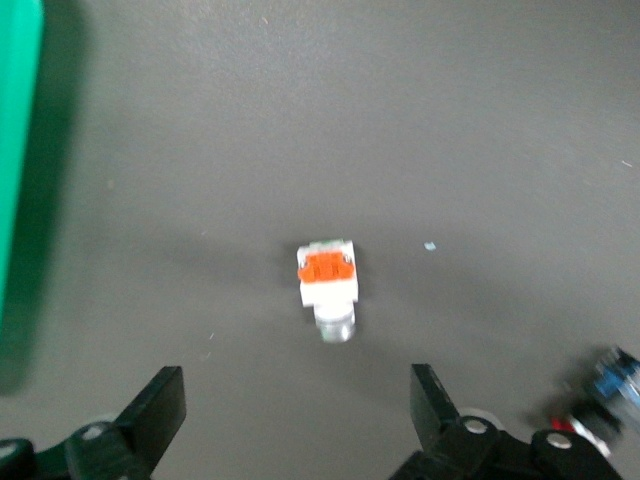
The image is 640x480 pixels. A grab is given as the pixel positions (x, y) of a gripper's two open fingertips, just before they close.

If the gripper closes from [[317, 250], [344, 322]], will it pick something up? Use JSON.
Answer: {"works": false, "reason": "too_narrow"}

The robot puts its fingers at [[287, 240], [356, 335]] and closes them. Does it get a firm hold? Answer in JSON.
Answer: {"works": true}

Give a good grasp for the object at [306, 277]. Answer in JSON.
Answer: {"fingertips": [[291, 289], [372, 285]]}

